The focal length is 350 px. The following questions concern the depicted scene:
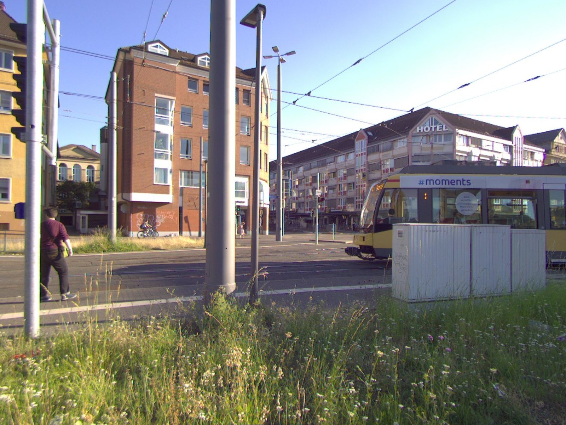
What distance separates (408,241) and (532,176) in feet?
30.8

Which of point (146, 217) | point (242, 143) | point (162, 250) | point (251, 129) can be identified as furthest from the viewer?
point (242, 143)

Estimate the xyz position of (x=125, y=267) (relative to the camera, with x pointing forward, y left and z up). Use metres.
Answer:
(9.81, 4.56, -1.52)

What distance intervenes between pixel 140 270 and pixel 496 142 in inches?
2784

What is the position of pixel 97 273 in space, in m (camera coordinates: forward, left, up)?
(8.71, 4.78, -1.51)

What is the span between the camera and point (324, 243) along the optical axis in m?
21.2

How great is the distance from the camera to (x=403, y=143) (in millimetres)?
60545

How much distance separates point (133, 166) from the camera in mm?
31833

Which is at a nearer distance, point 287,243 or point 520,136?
point 287,243

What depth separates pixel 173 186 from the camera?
34785mm

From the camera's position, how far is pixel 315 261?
11.9m

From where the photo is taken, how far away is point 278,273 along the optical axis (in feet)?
29.6

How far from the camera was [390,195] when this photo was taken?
45.7 feet

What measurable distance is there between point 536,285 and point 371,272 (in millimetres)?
4592

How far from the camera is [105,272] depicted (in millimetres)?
8877

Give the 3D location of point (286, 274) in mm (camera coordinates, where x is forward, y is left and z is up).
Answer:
(8993, -80, -1530)

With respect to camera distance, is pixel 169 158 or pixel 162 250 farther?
pixel 169 158

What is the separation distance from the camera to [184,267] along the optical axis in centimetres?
1014

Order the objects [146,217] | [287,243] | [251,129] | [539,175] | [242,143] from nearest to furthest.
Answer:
[251,129] < [539,175] < [287,243] < [146,217] < [242,143]

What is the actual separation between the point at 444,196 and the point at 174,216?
28338 millimetres

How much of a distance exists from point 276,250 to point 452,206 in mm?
7480

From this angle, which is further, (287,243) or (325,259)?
(287,243)

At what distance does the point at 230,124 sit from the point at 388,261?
9.99 feet
